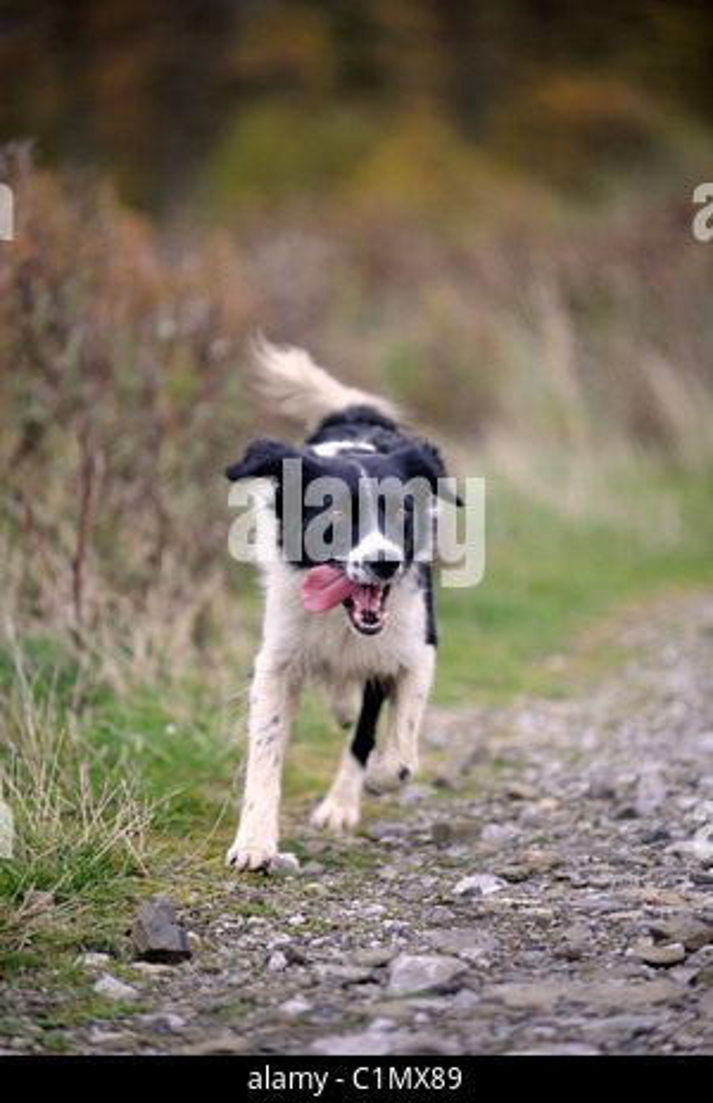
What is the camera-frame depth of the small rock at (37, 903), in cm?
649.4
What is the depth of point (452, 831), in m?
8.477
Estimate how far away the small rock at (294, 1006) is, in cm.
566.0
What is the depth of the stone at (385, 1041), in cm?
518.4
